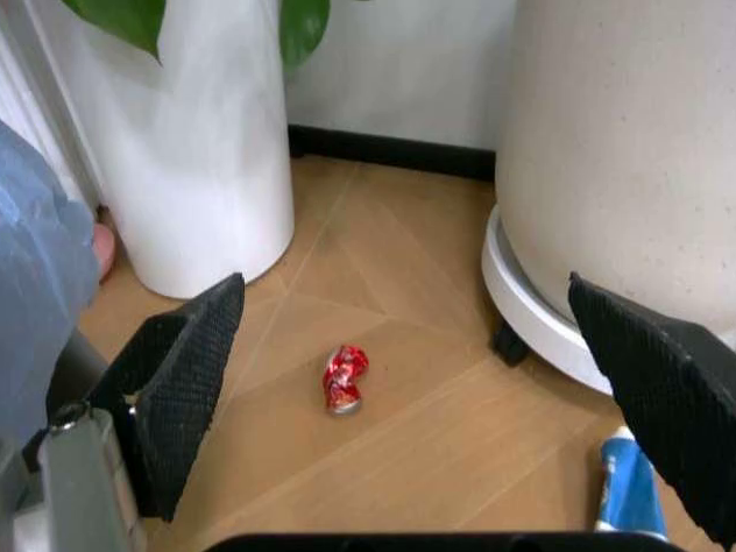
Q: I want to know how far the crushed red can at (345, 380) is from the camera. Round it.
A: 54cm
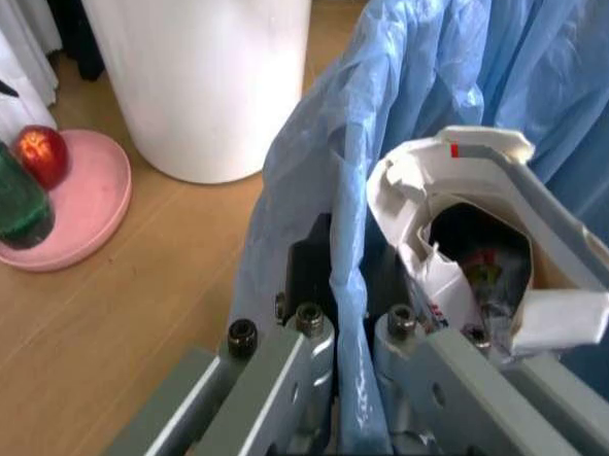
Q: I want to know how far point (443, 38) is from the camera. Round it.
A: 15cm
